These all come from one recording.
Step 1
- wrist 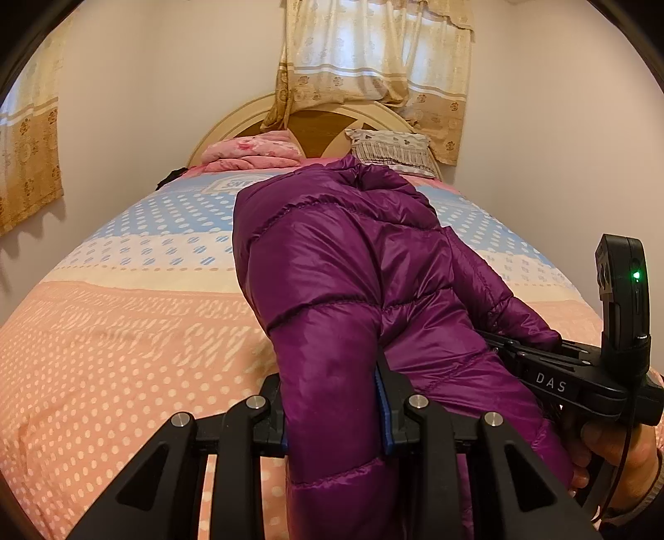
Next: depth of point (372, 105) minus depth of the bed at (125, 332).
Approx. 46.4 inches
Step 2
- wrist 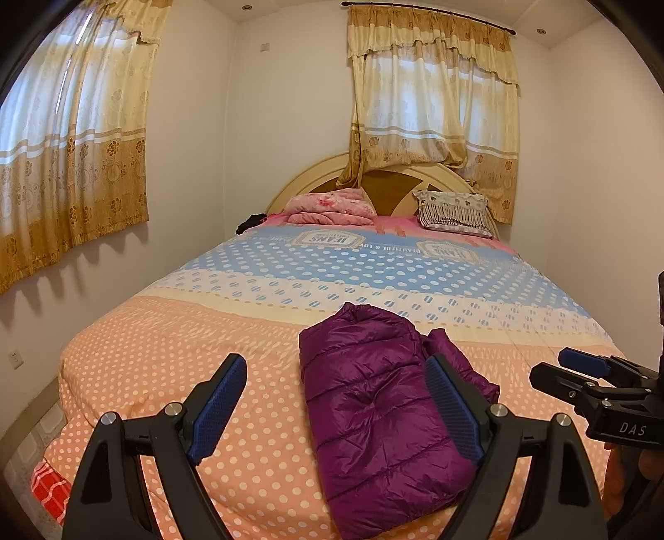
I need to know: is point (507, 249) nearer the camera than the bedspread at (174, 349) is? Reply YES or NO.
NO
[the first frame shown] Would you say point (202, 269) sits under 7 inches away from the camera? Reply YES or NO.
NO
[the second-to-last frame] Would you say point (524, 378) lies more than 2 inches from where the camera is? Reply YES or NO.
YES
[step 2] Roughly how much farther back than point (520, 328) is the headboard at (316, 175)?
Approx. 54.3 inches
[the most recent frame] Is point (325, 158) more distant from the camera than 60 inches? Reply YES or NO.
YES
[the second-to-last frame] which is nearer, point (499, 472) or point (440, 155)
Point (499, 472)
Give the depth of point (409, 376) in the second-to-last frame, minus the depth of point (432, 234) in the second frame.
-54.0 inches
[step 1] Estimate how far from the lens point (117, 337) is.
Approx. 10.2 inches
